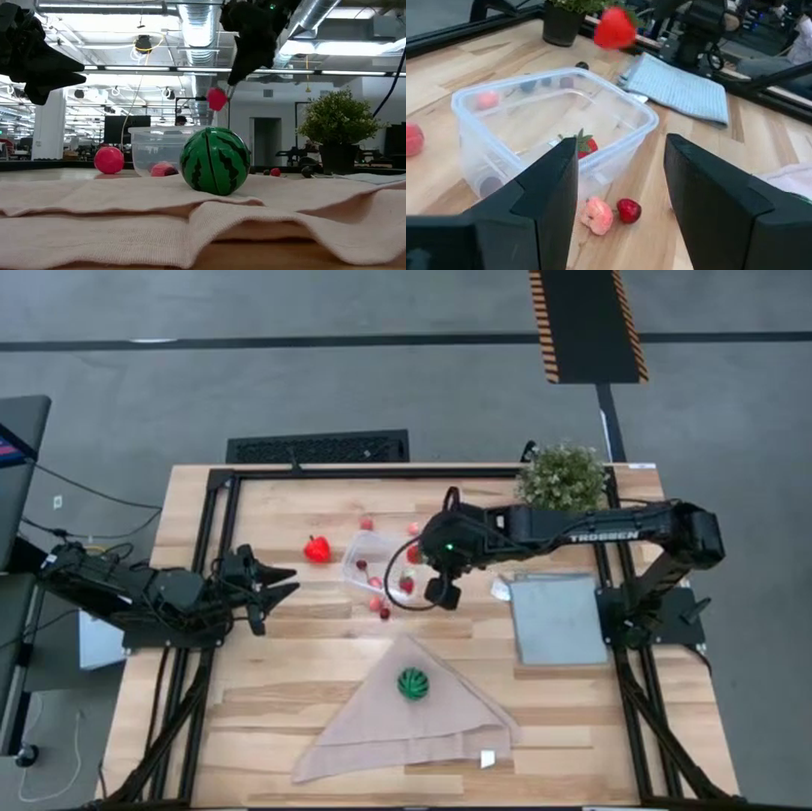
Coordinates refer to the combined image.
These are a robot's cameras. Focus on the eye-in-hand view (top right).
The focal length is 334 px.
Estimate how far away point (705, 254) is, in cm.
7.7
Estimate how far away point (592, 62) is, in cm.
64.8
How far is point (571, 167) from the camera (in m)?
0.09
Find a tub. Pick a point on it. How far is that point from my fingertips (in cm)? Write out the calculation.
Where the fingertips would meet: at (620, 150), depth ≈ 11.0 cm
Tub: at (555, 126), depth ≈ 39.9 cm
Forward = object depth − fingertip depth = 39.9 − 11.0 = 28.9 cm
Right of the fingertips ≈ -5.1 cm
Down from the fingertips ≈ 2.2 cm
Straight-line distance = √(forward² + right² + down²) = √(28.9² + (-5.1)² + 2.2²) = 29.4 cm
